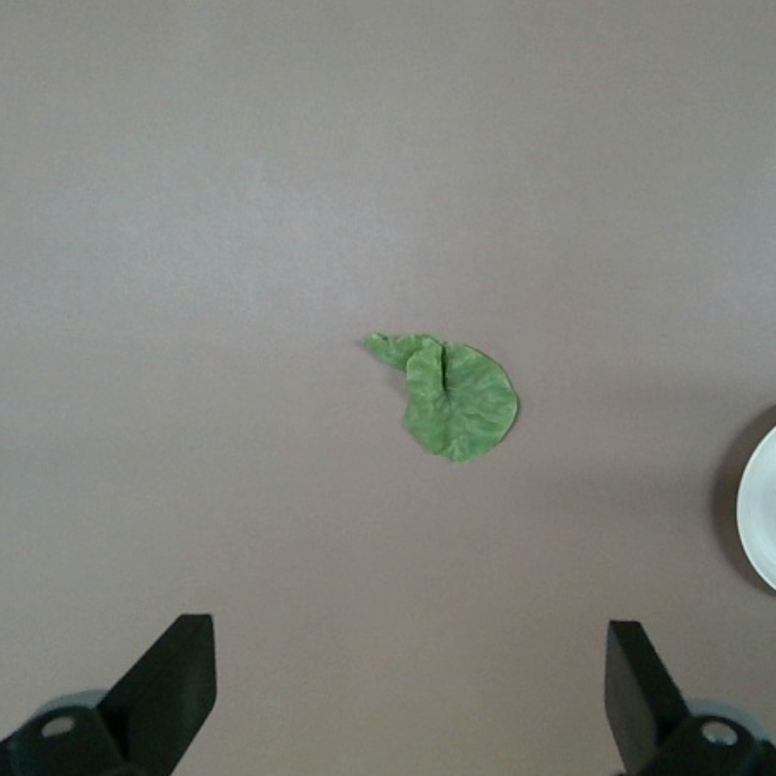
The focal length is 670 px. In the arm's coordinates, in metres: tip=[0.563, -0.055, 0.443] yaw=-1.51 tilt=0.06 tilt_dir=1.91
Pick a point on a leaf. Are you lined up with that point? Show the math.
Leaf: pixel (460, 411)
Going straight down, the gripper lands at: (468, 420)
Gap right in the image: about -0.007 m
Gap up in the image: about 0.008 m
Image right, in the arm's axes = (cos(yaw), sin(yaw)) = (cos(-1.51), sin(-1.51)) = (0.061, -0.998)
Image up, in the arm's axes = (-sin(yaw), cos(yaw)) = (0.998, 0.061)
Move = gap right * image right + gap up * image up = -0.007 * (0.061, -0.998) + 0.008 * (0.998, 0.061) = (0.008, 0.007) m
Target = tip + move = (0.563, -0.055) + (0.008, 0.007) = (0.571, -0.048) m
Distance to move = sqrt(0.008^2 + 0.007^2) = 0.011 m
Lined up (within 0.02 m)? 0.011 < 0.02, so yes
